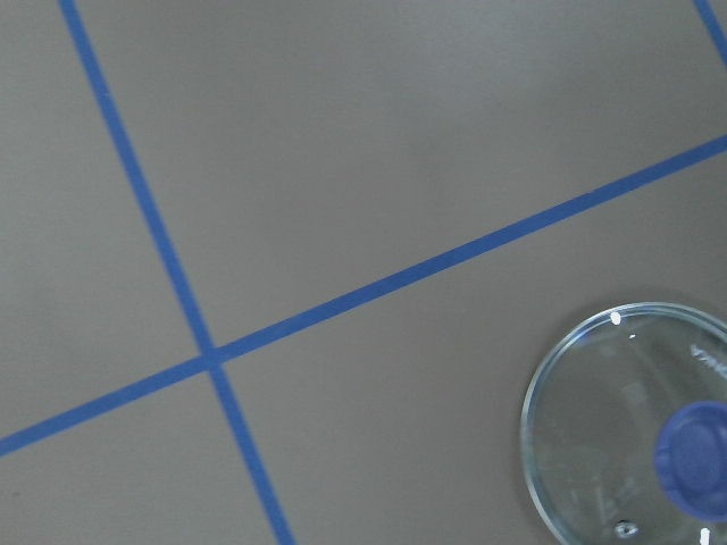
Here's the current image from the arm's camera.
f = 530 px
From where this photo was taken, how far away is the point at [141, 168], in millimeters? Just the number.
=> 342
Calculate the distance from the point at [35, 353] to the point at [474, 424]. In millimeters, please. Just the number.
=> 278
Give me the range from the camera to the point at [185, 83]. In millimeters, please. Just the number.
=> 348
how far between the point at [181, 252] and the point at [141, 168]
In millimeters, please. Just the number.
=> 61
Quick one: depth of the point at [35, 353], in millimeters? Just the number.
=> 328
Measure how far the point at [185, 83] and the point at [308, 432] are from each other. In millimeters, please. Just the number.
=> 241
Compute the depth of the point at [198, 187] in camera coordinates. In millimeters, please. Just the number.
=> 342
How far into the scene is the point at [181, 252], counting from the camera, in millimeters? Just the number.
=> 338
